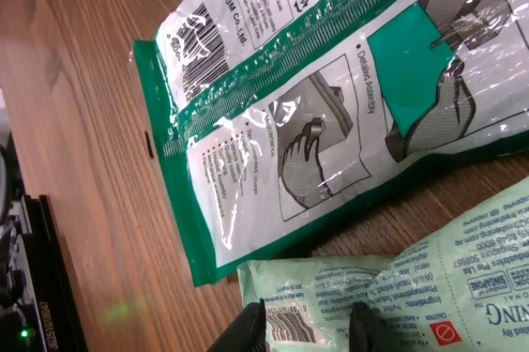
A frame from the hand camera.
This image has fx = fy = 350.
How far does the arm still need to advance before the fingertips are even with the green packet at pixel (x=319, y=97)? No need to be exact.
about 2 inches
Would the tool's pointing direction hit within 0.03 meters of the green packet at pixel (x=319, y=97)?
no
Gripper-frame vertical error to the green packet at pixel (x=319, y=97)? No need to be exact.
2 inches up
